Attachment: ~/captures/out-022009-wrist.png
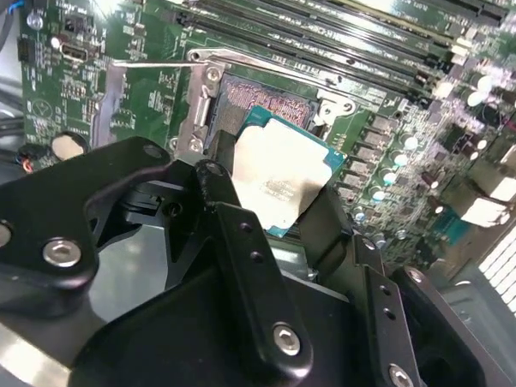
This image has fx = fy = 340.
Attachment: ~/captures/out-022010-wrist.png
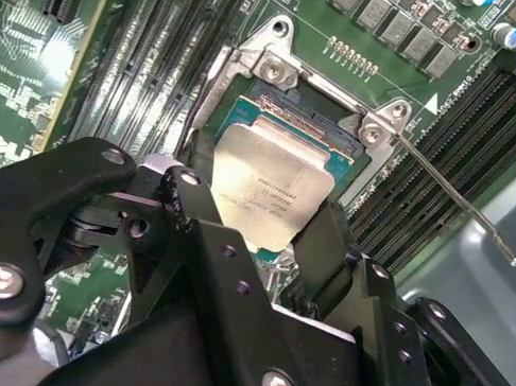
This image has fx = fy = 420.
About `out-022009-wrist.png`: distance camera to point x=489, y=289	21.4 centimetres
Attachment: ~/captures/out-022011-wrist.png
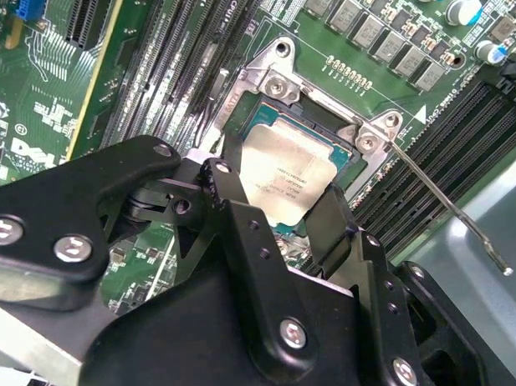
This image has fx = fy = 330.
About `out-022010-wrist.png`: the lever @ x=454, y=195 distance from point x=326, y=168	7.1 centimetres
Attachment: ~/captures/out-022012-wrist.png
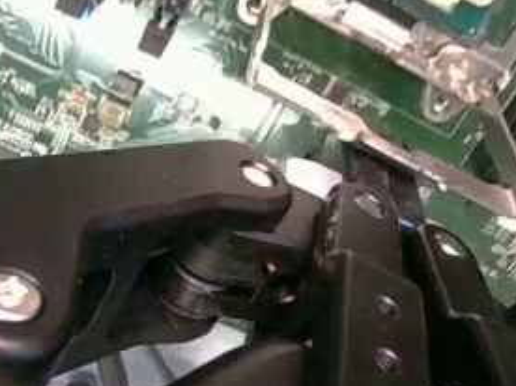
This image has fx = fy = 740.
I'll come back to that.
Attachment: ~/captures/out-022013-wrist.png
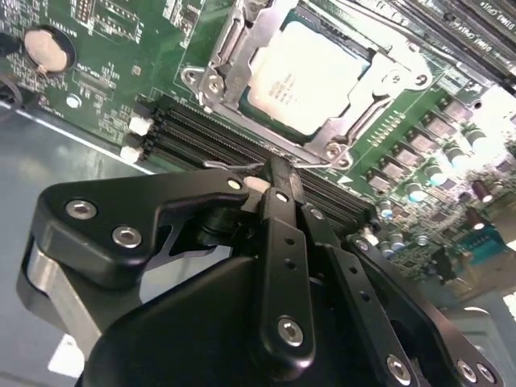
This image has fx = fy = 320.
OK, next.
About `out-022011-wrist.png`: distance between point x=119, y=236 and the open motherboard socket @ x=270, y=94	7.8 centimetres
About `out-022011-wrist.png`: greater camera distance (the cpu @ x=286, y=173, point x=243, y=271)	the cpu @ x=286, y=173
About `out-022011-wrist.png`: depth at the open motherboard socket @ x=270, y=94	13.2 centimetres
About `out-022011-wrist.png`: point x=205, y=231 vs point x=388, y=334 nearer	point x=388, y=334
